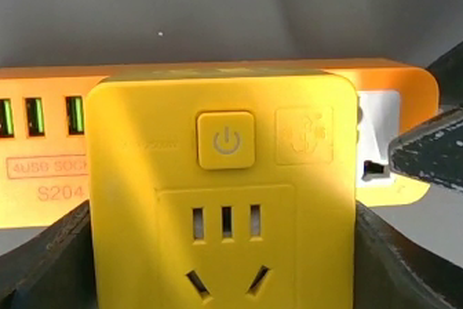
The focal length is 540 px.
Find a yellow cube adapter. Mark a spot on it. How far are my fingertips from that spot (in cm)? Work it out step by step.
Where the fingertips would meet: pixel (222, 213), depth ≈ 14.9 cm
Yellow cube adapter: pixel (222, 204), depth ≈ 11.6 cm
Forward = object depth − fingertip depth = 11.6 − 14.9 = -3.3 cm
Right of the fingertips ≈ 0.0 cm
Down from the fingertips ≈ -0.6 cm
Total distance = √(forward² + right² + down²) = √((-3.3)² + 0.0² + (-0.6)²) = 3.4 cm
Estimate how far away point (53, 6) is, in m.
0.188
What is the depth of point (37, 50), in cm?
19.1
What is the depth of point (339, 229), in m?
0.121
